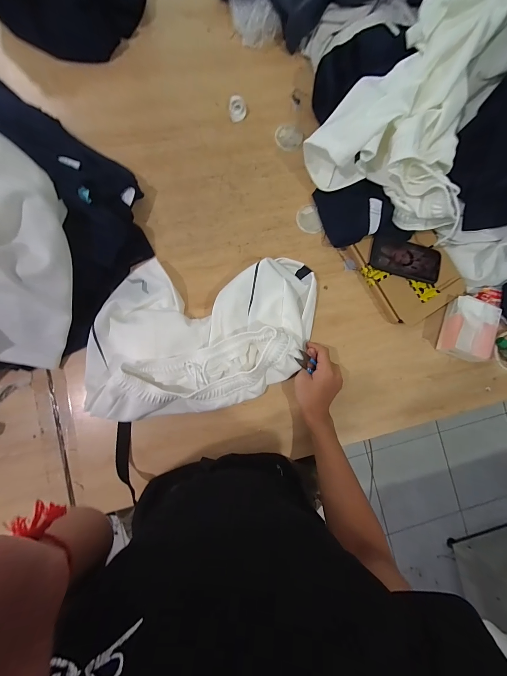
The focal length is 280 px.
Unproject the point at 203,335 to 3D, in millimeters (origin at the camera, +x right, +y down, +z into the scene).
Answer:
(-101, -2, 558)

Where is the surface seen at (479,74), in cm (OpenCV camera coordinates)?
(40.0, -46.3, 52.2)

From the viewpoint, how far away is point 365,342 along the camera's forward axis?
0.614 metres

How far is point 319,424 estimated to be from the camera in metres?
0.513

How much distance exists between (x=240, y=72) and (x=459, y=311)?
74.5 cm

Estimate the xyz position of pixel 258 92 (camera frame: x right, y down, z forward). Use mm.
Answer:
(12, -569, 689)

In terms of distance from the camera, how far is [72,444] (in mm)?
534

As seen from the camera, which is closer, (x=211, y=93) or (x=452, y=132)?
(x=452, y=132)

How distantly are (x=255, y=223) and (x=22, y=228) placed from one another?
0.421 m

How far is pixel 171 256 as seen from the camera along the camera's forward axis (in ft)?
1.967

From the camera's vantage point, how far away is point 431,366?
0.621m

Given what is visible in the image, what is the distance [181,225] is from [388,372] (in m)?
0.553

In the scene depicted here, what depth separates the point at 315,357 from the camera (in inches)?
21.82

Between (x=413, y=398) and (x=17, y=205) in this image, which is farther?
(x=413, y=398)

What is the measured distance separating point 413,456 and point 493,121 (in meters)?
1.432

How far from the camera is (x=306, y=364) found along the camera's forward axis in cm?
53.4

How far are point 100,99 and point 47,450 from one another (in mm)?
747

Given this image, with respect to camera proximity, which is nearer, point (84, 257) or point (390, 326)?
point (84, 257)

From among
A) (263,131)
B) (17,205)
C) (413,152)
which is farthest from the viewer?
(263,131)

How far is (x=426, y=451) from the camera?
4.750ft

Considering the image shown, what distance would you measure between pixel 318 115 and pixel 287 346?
0.538m

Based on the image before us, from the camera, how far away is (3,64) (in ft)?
2.090

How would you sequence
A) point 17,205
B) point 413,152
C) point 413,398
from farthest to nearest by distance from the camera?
point 413,398
point 413,152
point 17,205
